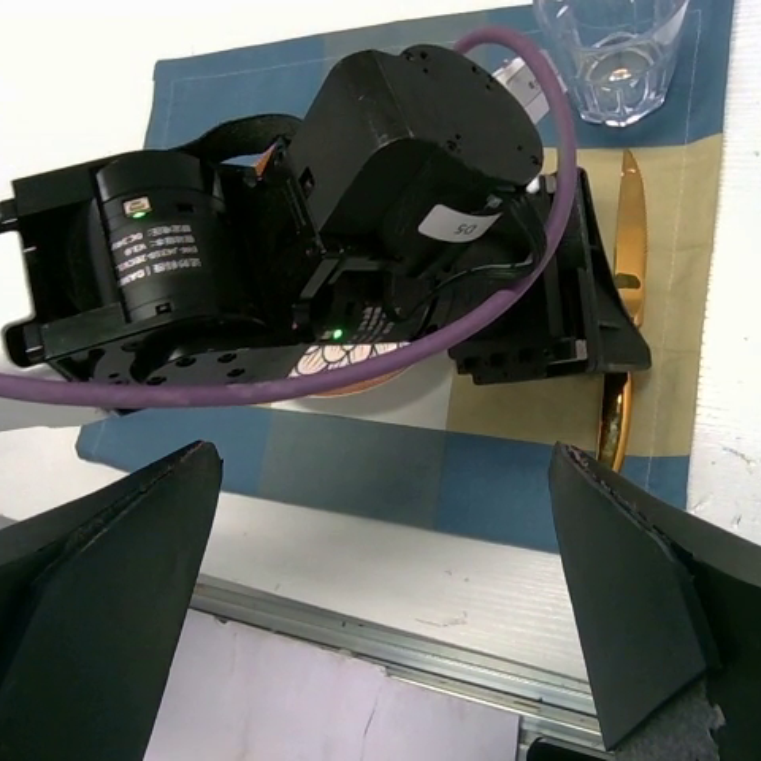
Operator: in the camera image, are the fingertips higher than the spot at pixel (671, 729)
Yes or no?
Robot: Yes.
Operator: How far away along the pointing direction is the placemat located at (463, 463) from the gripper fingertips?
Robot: 13.5 cm.
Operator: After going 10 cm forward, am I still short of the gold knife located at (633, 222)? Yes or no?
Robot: Yes.
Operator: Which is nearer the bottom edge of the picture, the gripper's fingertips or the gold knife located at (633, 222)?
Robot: The gripper's fingertips.
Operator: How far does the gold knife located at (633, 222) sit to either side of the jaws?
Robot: 14.4 cm right.
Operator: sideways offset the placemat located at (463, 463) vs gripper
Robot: 4.0 cm right.
